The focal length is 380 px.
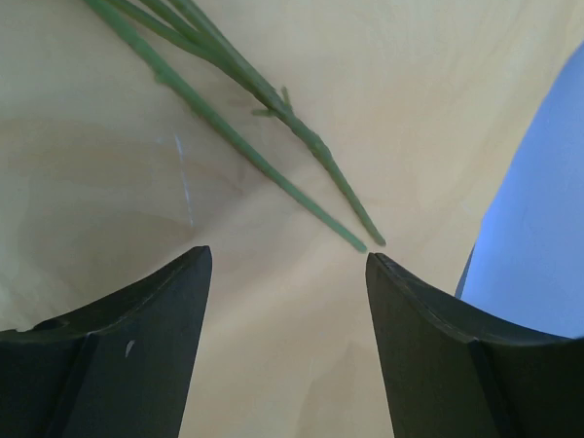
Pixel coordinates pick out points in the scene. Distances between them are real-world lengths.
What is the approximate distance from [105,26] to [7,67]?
30 mm

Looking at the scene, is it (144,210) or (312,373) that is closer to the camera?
(144,210)

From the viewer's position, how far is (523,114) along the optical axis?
327mm

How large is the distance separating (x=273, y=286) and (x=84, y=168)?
12.5 cm

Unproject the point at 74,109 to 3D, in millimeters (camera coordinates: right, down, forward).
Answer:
(-69, -35, 119)

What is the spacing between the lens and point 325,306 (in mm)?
273

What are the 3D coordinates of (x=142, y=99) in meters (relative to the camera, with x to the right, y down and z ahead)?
(-0.052, -0.042, 0.132)

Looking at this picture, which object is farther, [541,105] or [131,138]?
[541,105]

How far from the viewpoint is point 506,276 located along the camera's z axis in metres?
0.484

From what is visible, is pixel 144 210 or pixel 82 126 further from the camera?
pixel 144 210

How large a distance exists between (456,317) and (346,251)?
0.180 m

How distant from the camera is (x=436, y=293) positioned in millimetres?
100

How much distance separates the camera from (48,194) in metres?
0.123

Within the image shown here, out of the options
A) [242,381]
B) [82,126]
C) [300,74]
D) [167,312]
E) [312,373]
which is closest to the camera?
[167,312]

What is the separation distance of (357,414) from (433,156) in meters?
0.212

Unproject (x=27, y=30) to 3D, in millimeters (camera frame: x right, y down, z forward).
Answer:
(-73, -52, 104)

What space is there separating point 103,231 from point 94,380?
3.40 inches

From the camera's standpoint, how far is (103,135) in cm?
12.8

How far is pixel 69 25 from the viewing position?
0.359 feet

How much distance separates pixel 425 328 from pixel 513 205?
1.382 feet

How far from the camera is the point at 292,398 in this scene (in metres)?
0.279

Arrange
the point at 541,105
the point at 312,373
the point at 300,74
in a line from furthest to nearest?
the point at 541,105 → the point at 312,373 → the point at 300,74

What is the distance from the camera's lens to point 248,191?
7.17 inches
